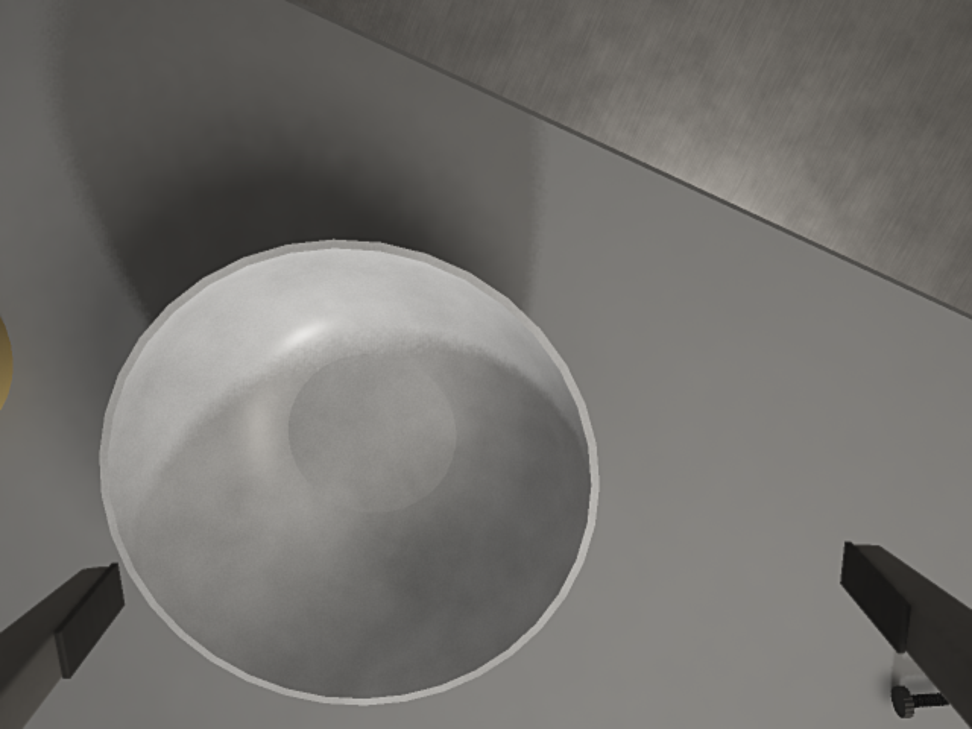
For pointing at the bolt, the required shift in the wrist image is down.
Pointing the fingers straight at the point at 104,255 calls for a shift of 0.157 m to the left and 0.014 m up.
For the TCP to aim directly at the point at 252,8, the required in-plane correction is 0.087 m to the left and 0.111 m up.
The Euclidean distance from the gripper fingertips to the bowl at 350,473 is 0.249 m.
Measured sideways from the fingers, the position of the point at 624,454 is 0.067 m to the right.
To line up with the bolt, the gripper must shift right.
